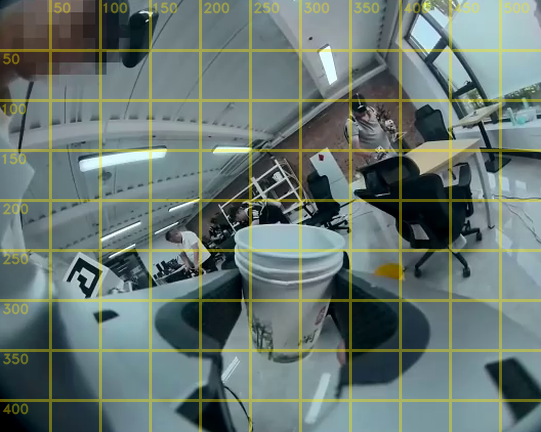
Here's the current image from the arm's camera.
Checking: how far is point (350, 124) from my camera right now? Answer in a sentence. The distance between the camera and point (350, 124) comes out to 1.50 m.
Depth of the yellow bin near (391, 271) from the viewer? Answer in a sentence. The yellow bin near (391, 271) has a depth from the camera of 0.94 m.
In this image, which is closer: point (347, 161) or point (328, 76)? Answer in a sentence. Between point (347, 161) and point (328, 76), the one that comes first in depth is point (328, 76).
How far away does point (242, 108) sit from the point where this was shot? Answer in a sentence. In this image, the depth of point (242, 108) is roughly 2.49 m.
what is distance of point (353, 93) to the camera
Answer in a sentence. From the look of it, point (353, 93) is 2.96 m from the camera.
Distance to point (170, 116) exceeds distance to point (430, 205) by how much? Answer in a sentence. How much farther point (170, 116) is than point (430, 205) from the camera: 1.22 m.
